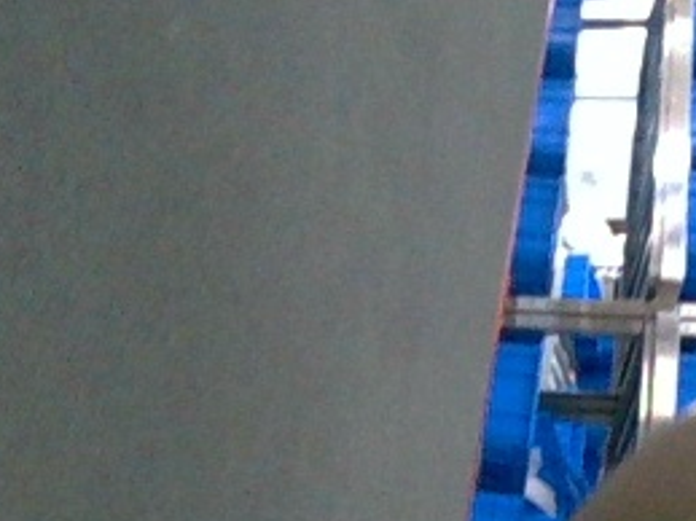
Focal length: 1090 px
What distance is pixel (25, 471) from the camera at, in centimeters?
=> Pixel (25, 471) sits about 26.3 cm away.
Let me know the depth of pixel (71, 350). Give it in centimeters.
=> 27.8 cm or so.
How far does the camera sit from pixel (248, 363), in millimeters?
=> Maybe 385 mm.
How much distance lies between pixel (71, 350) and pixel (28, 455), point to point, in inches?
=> Approximately 1.1 in.
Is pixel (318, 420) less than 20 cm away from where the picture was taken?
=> No.
